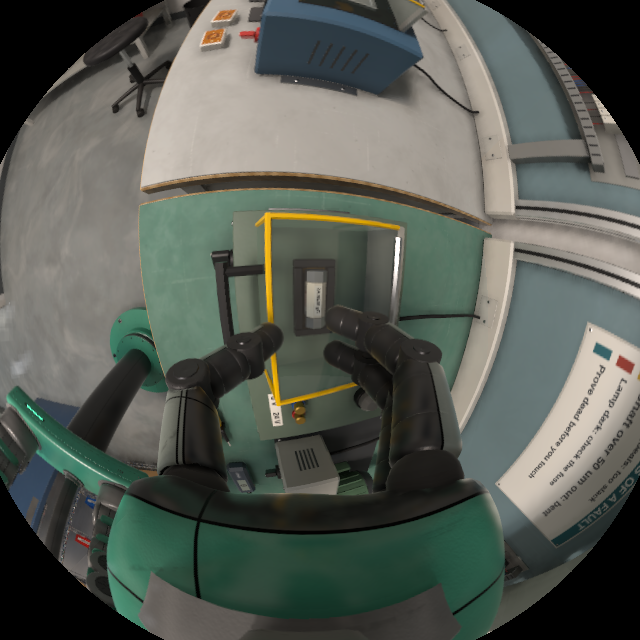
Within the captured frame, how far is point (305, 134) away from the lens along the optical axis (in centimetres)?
23.3

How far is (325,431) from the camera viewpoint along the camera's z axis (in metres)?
0.414

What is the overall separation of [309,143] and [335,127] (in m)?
0.057

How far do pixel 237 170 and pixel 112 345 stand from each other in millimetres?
1315

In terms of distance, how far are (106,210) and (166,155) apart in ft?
3.647

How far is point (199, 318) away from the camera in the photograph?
0.922 feet

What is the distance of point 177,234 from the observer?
0.233m

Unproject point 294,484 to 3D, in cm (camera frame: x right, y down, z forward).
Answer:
(-4.4, 28.1, 29.0)

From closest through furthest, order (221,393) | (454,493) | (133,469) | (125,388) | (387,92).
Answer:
(454,493) → (221,393) → (387,92) → (133,469) → (125,388)

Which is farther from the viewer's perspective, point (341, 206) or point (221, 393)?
point (341, 206)

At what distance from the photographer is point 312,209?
0.276 m

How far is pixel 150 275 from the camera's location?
237 millimetres

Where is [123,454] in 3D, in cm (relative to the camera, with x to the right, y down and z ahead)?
(-181.1, 124.0, 109.0)

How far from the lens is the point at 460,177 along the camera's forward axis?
1.068 ft

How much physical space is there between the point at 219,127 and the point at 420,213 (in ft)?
1.188

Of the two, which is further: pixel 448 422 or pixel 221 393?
pixel 221 393

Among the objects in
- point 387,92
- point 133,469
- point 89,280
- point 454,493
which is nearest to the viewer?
point 454,493

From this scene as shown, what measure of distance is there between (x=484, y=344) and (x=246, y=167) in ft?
2.006

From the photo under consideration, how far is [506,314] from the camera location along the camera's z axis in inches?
14.87

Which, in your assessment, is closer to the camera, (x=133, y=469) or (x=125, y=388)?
(x=133, y=469)

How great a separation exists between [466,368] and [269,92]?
0.740 m

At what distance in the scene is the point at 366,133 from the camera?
0.830ft

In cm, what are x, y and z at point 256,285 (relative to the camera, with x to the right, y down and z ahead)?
(-6.3, -3.4, 20.6)
